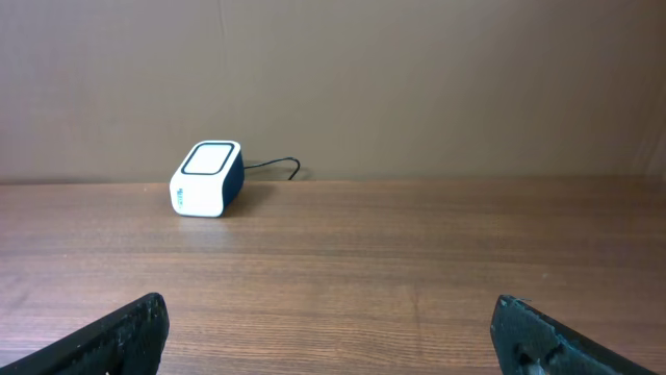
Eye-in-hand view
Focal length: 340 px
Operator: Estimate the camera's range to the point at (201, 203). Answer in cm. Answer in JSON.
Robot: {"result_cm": 52}
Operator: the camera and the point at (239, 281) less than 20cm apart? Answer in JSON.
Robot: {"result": false}
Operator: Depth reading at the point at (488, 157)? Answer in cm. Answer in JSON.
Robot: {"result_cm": 62}
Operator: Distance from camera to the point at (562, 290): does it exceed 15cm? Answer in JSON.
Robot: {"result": true}
